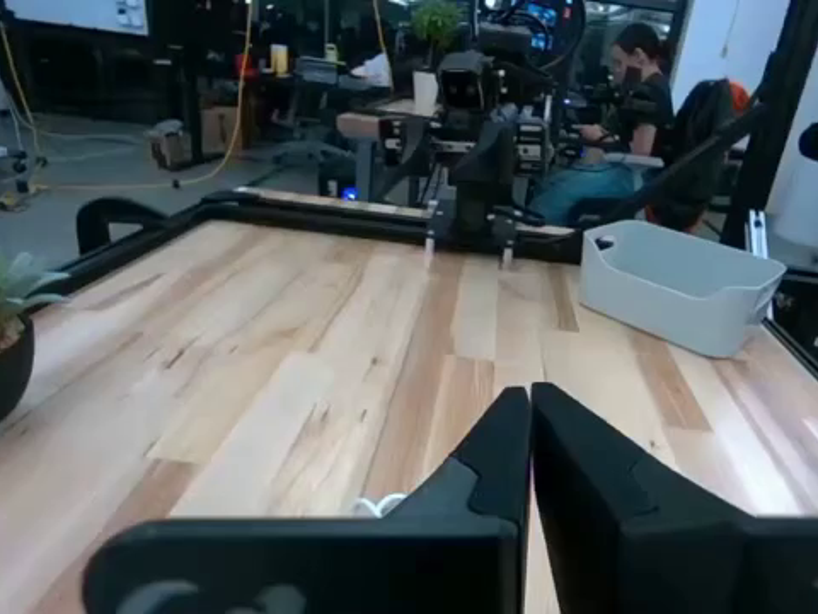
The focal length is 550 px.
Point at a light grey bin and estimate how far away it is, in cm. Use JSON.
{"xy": [699, 301], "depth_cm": 54.5}
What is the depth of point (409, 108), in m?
2.476
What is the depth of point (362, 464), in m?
0.356
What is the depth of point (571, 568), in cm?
7.6
